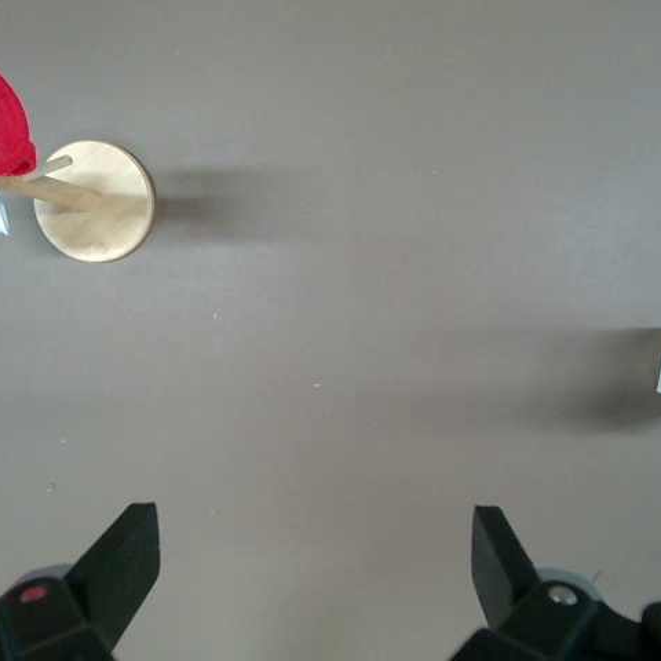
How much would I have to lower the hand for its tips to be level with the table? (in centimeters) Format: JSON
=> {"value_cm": 41.5}
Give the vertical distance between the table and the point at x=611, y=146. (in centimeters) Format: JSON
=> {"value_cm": 0.0}
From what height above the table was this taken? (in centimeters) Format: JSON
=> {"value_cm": 57.1}
